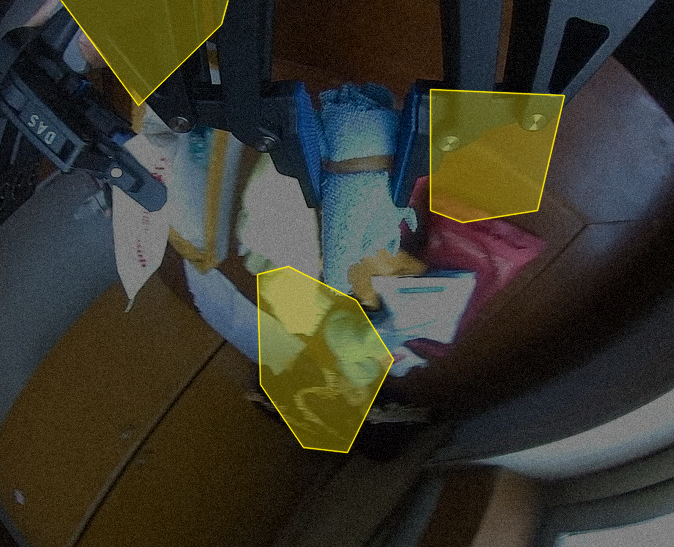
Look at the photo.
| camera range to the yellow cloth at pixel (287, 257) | 24.8 centimeters |
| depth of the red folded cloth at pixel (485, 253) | 17.5 centimeters |
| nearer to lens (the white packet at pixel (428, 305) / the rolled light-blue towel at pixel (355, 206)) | The rolled light-blue towel |
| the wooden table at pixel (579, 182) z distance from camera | 12.4 centimeters |
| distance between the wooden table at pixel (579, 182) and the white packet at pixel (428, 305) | 13.5 centimeters |
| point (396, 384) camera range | 39.4 centimeters |
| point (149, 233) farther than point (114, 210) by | 2.6 centimeters |
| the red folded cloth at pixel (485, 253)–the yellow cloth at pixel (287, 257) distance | 15.8 centimeters |
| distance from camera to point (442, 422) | 40.4 centimeters |
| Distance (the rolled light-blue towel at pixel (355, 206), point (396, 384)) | 35.5 centimeters |
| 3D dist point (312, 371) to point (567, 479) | 42.0 centimeters |
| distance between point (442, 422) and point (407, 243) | 34.4 centimeters |
